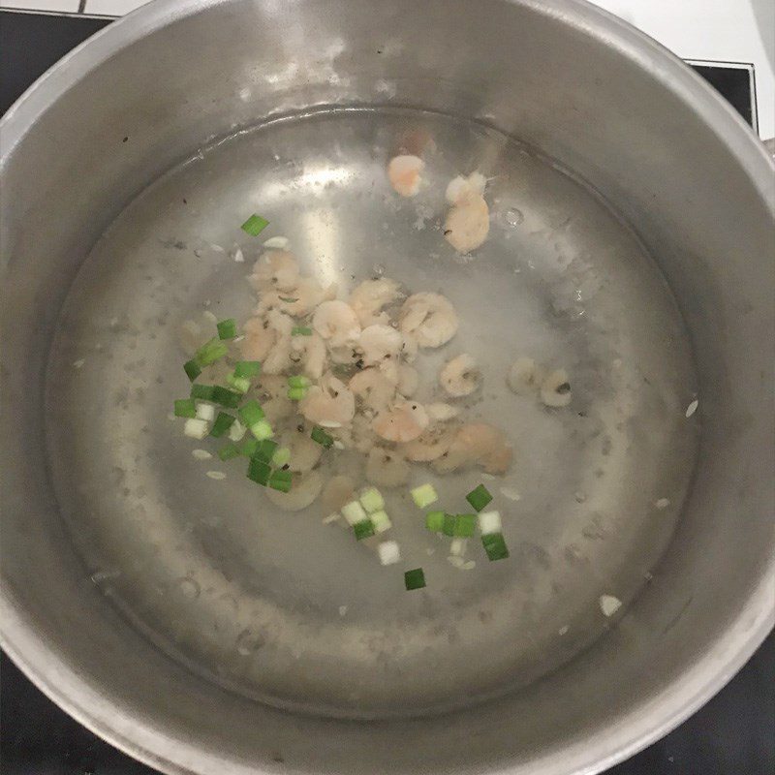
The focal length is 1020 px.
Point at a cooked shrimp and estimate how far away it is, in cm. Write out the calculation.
Position in the image: (477, 449)
Edge pixels: (434, 461), (510, 446)
Size in the image = √((510 - 434)² + (461 - 446)²) = 77 px
True size ≈ 2.7 cm
Distance from the camera = focal length × true size / size in the image = 1020 × 2.7 / 77 = 35.8 cm
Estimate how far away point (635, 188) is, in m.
0.36
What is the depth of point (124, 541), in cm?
34.9
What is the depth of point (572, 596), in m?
0.35
